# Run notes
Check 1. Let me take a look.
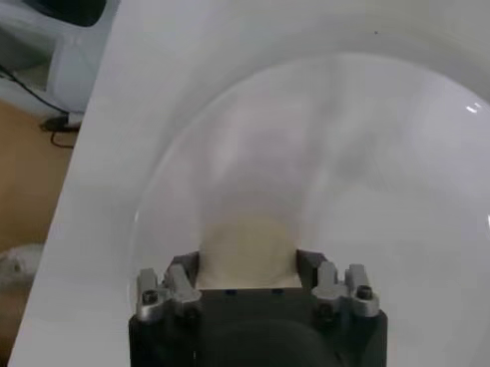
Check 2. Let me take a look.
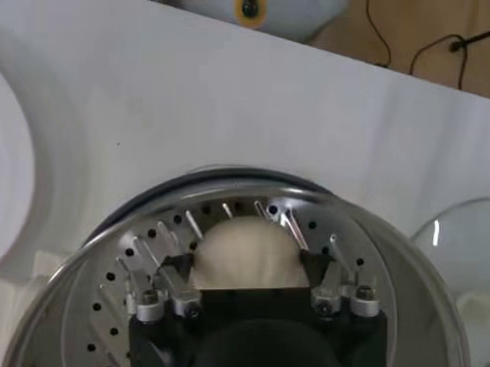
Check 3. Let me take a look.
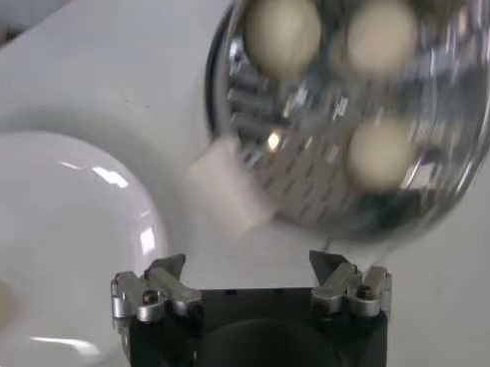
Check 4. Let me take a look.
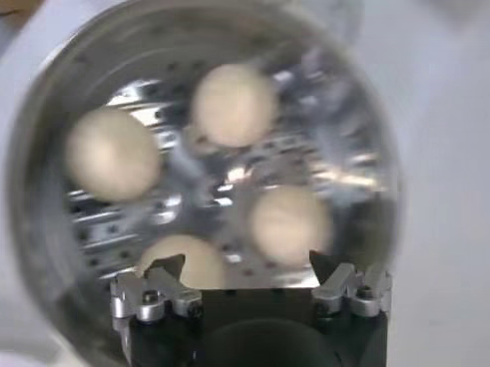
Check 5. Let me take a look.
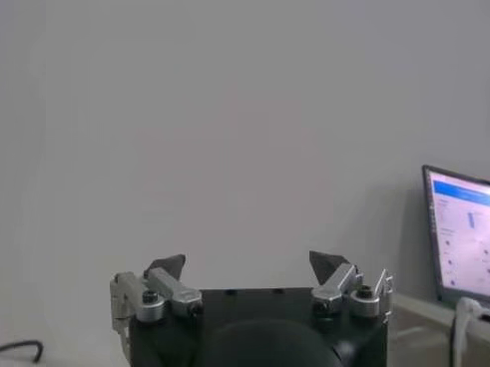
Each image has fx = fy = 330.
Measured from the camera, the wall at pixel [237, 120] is 0.63 m away.
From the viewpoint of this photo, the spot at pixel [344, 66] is 0.69 m away.
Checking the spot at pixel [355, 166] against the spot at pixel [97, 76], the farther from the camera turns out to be the spot at pixel [355, 166].
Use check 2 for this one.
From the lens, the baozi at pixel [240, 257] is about 0.23 m away.
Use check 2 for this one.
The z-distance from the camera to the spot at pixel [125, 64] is 0.37 m.
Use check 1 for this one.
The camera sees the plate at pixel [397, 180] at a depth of 0.26 m.
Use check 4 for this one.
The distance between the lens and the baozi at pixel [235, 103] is 0.28 m.
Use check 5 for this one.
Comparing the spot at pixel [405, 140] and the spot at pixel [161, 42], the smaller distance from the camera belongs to the spot at pixel [161, 42].
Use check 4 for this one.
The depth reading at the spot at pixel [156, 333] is 0.13 m.
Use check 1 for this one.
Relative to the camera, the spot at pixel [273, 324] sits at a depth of 0.13 m.
